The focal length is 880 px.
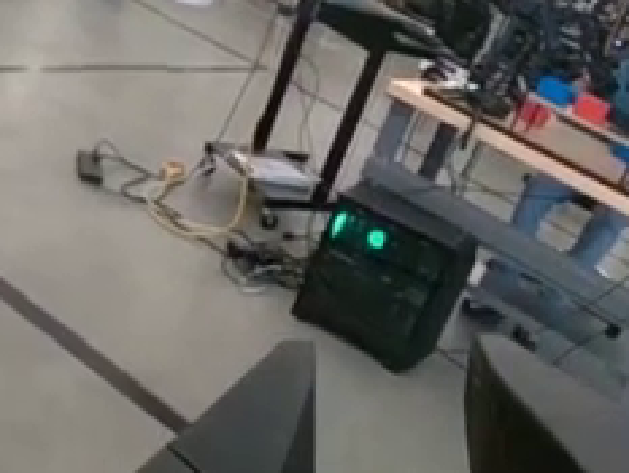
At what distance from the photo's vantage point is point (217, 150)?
164.59 inches

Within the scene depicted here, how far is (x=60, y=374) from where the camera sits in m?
2.41

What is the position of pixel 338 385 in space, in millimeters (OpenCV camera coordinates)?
(78, 486, 2883)

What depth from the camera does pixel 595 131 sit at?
2849 millimetres

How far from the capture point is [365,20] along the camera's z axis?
125.35 inches

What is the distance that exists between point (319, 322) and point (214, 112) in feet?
7.03

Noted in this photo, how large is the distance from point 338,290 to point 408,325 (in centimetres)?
28.7

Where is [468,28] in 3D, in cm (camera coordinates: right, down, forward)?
(55.1, -74.7, 314.8)

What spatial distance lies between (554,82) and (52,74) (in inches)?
110.29

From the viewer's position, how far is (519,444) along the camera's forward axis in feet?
0.28

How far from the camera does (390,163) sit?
11.331ft

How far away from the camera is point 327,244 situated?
321.1 cm

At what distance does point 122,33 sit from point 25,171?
7.730ft

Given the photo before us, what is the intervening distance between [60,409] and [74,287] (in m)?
0.65

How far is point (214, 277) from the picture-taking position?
326.0cm

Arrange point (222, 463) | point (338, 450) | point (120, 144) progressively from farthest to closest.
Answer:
1. point (120, 144)
2. point (338, 450)
3. point (222, 463)

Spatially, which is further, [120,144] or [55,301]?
[120,144]

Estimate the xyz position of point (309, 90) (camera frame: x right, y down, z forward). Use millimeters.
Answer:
(-34, -850, 5113)

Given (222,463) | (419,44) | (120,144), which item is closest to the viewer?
(222,463)

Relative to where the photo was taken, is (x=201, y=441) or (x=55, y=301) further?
(x=55, y=301)

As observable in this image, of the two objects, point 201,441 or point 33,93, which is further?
point 33,93

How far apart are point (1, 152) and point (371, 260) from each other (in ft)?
5.24

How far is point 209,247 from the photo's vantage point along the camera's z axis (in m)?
3.48
